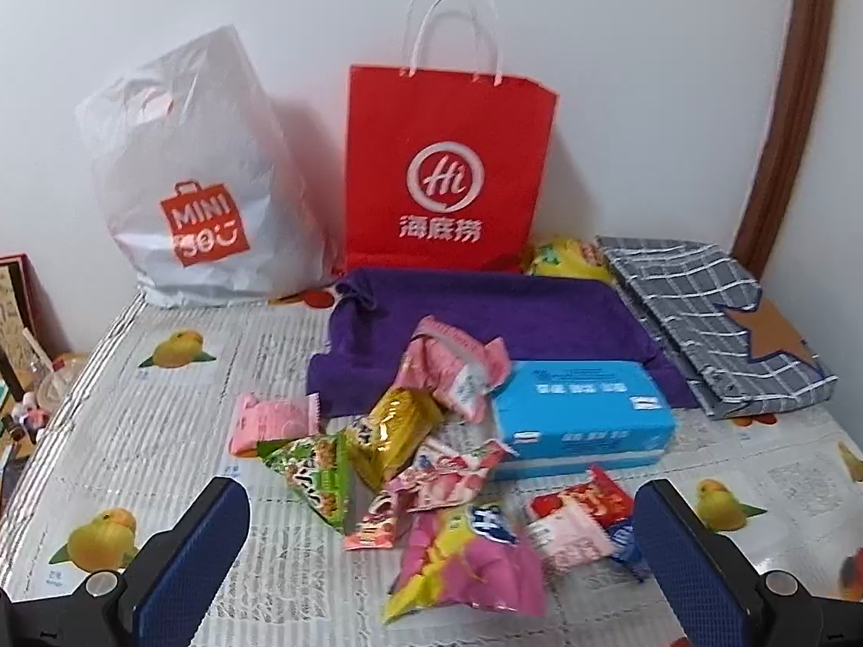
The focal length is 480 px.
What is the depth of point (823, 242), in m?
0.570
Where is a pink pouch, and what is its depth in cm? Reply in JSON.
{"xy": [442, 360], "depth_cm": 34.5}
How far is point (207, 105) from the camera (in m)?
0.371
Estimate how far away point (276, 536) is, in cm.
29.9
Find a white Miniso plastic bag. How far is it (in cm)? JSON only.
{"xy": [198, 180], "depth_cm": 42.8}
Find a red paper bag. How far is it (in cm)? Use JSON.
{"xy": [446, 152], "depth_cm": 50.2}
